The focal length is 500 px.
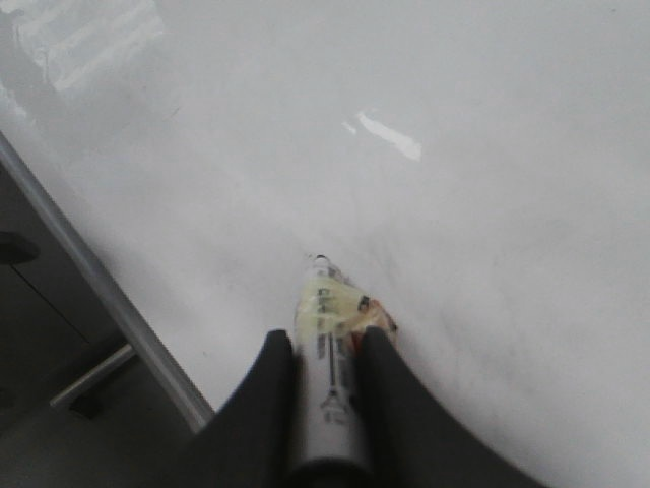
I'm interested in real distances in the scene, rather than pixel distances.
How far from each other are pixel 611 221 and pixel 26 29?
48.7 cm

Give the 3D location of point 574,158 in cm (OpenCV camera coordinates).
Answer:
(8.4, -2.6, 17.2)

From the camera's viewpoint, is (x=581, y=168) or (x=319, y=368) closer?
(x=319, y=368)

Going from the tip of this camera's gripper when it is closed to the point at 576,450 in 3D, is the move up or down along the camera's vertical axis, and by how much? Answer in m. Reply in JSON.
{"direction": "down", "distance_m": 0.043}

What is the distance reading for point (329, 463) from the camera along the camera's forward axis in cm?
7.5

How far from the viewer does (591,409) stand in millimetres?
170

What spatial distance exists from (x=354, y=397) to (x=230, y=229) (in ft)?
0.658

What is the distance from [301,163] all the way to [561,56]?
0.123m

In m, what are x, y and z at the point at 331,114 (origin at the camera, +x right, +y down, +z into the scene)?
(0.001, -0.056, 0.236)

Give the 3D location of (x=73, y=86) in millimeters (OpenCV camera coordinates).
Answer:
(-199, -114, 391)

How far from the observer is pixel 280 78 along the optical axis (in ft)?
0.841

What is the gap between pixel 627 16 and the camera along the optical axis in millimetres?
162

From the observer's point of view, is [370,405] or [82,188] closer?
[370,405]

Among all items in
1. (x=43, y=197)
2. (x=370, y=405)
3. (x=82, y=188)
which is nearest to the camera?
(x=370, y=405)

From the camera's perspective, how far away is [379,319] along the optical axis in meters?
0.131

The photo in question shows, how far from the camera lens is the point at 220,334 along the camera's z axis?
286mm

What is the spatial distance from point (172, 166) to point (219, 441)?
0.266m

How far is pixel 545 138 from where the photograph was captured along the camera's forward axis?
0.584 feet

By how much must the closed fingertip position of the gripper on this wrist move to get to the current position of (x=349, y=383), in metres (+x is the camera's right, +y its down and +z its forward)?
(0.003, -0.003, -0.023)

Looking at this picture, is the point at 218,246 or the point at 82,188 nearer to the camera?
the point at 218,246

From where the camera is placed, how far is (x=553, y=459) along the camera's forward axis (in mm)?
178

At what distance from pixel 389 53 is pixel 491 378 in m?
0.141

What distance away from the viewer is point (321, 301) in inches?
4.94

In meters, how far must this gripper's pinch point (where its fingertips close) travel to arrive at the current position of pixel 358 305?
0.018

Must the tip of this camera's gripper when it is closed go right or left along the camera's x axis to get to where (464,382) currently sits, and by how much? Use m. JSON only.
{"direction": "right", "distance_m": 0.053}

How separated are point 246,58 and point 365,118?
0.088m

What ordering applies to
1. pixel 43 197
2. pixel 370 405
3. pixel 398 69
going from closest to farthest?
1. pixel 370 405
2. pixel 398 69
3. pixel 43 197
